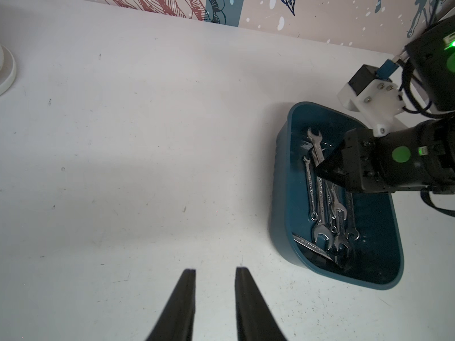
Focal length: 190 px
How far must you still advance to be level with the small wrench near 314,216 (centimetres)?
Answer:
17.7
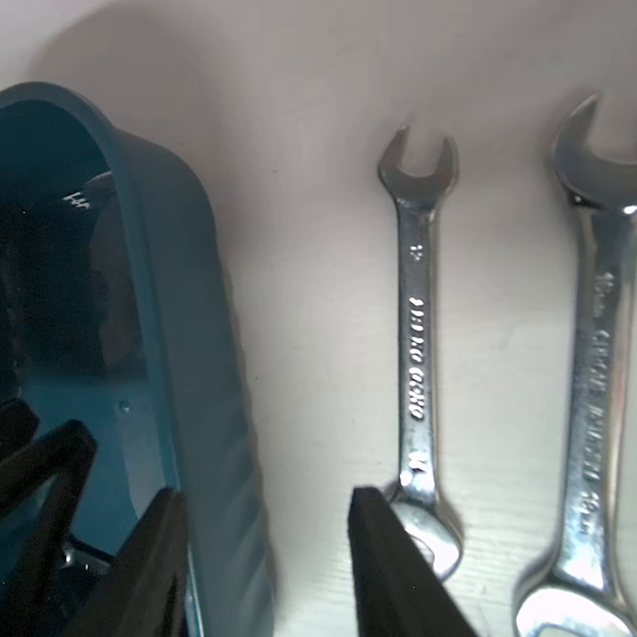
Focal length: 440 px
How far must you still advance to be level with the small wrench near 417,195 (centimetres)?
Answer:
8.6
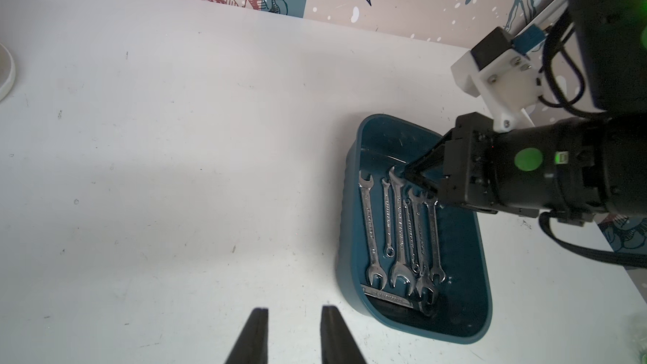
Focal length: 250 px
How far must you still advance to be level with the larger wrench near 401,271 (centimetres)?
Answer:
16.5
